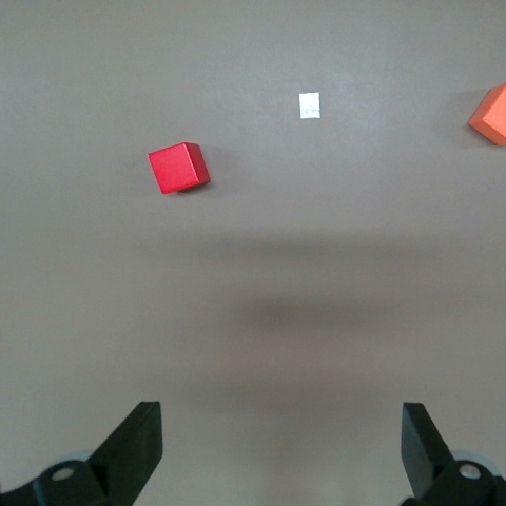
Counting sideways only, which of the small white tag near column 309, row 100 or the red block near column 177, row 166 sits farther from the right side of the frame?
The red block.
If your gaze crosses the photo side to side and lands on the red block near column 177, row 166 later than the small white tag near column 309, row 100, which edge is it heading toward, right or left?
Left.
